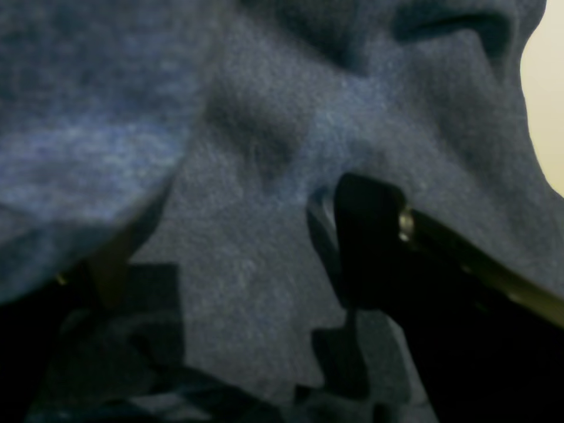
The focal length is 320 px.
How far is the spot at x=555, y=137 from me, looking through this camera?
That's 8 in.
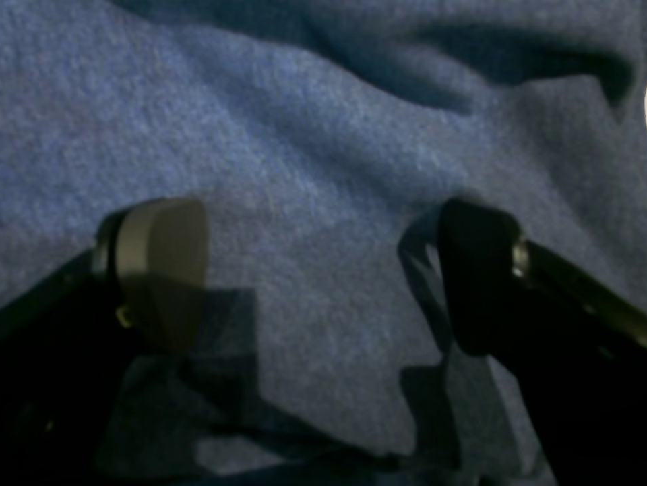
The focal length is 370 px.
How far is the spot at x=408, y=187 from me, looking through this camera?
That's 4 in.
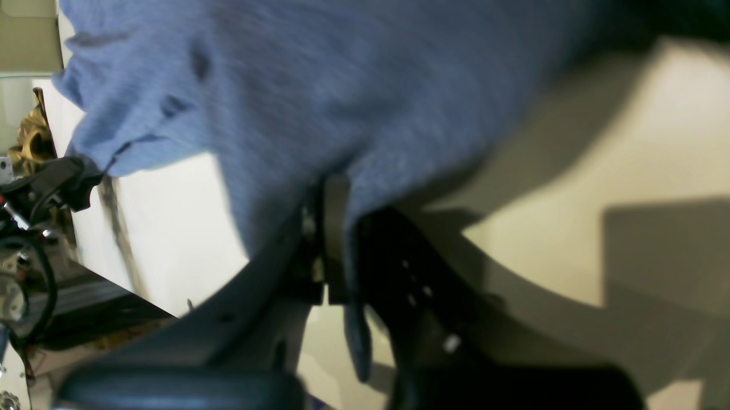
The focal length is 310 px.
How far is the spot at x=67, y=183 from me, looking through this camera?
That's 13 in.
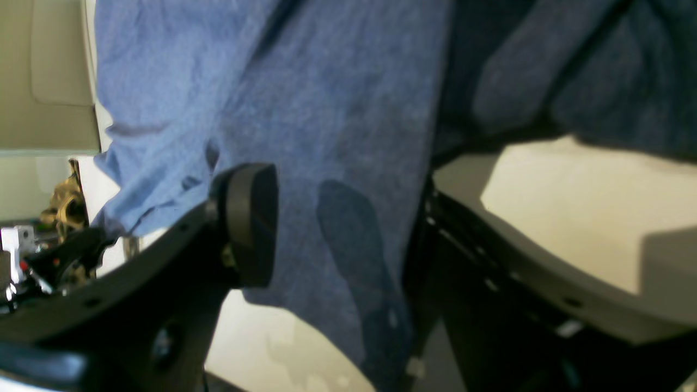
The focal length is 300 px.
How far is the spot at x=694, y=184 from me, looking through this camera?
That's 3 in.
